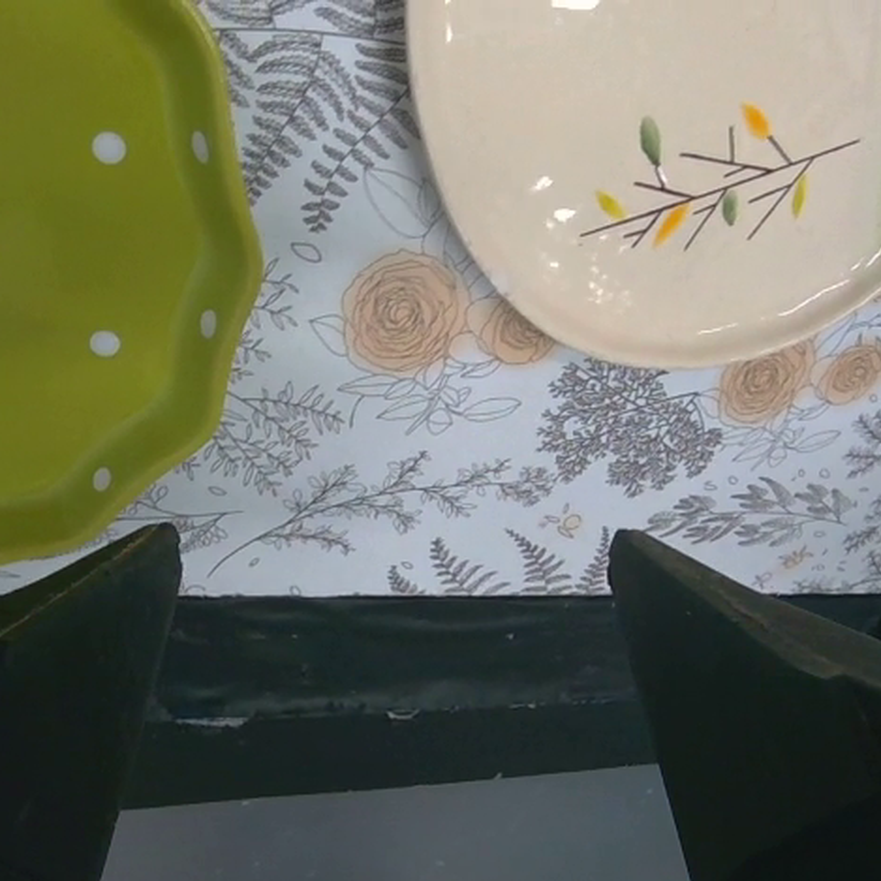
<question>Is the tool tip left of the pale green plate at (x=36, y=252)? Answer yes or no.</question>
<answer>No</answer>
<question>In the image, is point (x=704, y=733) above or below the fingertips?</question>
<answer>Below</answer>
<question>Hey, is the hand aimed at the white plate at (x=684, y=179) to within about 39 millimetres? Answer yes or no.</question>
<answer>No</answer>
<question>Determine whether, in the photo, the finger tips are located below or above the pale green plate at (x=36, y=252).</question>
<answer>Below</answer>
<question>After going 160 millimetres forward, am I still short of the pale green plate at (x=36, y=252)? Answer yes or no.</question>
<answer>No</answer>
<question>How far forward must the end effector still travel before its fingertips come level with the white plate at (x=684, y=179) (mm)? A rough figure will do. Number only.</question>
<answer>126</answer>
